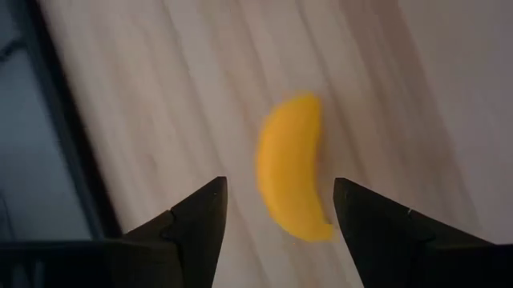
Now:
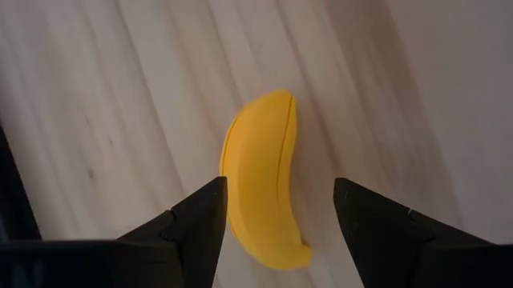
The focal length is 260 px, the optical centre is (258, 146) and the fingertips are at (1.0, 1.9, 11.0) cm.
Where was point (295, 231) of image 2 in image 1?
[319, 209]
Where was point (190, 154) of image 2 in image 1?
[231, 146]
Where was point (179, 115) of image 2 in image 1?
[221, 113]
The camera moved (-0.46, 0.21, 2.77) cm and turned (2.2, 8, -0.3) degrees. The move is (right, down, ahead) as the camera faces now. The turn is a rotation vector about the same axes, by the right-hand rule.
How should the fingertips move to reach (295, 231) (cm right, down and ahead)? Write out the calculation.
Same point in image 1: (319, 209)
Lens distortion: small
Corrected for the turn = (319, 209) rotated by (-2.2, -8, 0.3) degrees = (282, 218)
Disparity in x = 282 - 295 = -13 px
Pixels from centre = 282 - 258 = 24 px
Depth = (focal length * move right - pixels from centre * move ahead) / disparity = (260 * (-0.46) - 24 * 2.77) / (-13) = (-119.6 - 66.48) / (-13) = -186.08 / (-13) = 14.3 cm
Right of the camera = (x - centre x) * depth / focal length = (295 - 258) * 14.3 / 260 = 2.0 cm
Down from the camera = (y - centre y) * depth / focal length = (231 - 146) * 14.3 / 260 = 4.7 cm
Offset = (right, down, depth) - fingertips = (2.0, 4.7, 14.3) - (1.0, 1.9, 11.0) = (1.0, 2.8, 3.3) cm
If I closed now, would that point be between the fingertips? no
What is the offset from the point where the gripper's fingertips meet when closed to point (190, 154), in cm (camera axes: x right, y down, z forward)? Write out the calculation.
Same point in image 1: (231, 146)
Lens distortion: small
Corrected for the turn = (231, 146) rotated by (-2.2, -8, 0.3) degrees = (193, 156)
Disparity in x = 193 - 190 = 3 px, too small to triangulate
Depth: about 16.1 cm
Right of the camera = (x - centre x) * depth / focal length = (190 - 258) * 16.1 / 260 = -4.2 cm
Down from the camera = (y - centre y) * depth / focal length = (154 - 146) * 16.1 / 260 = 0.5 cm
Offset = (right, down, depth) - fingertips = (-4.2, 0.5, 16.1) - (1.0, 1.9, 11.0) = (-5.2, -1.4, 5.1) cm
If I closed now, would that point be between the fingertips? no
